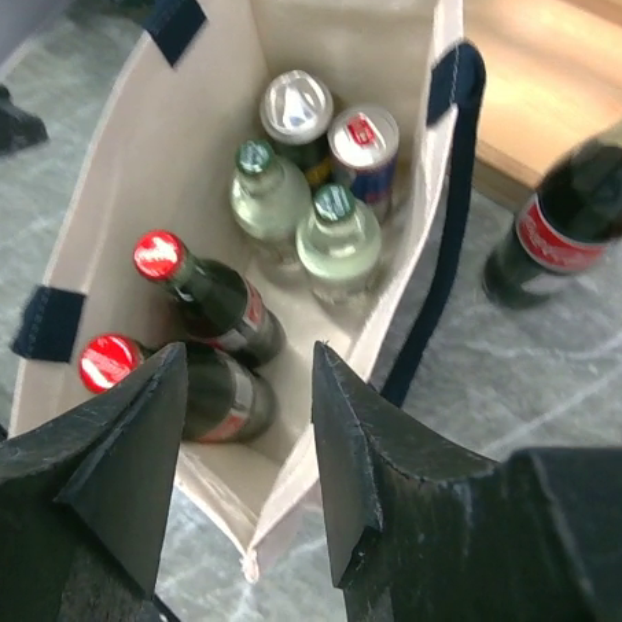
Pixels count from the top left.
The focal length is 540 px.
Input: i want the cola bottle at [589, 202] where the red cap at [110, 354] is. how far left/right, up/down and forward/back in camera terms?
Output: left by 245 mm, down by 76 mm, back by 71 mm
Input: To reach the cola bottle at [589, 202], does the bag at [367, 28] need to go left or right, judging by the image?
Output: right
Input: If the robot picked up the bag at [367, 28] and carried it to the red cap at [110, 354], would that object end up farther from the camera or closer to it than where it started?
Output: closer
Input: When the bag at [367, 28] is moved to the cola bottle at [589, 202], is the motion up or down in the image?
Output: down
